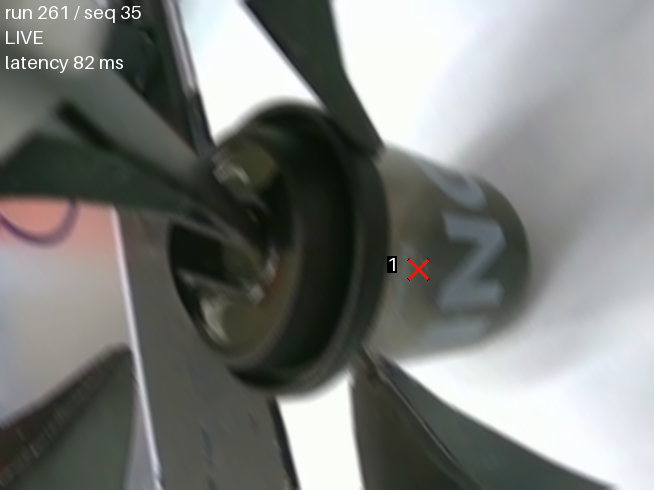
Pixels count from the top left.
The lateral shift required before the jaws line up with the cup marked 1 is 5 cm right.
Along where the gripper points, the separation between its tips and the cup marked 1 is 5 cm.
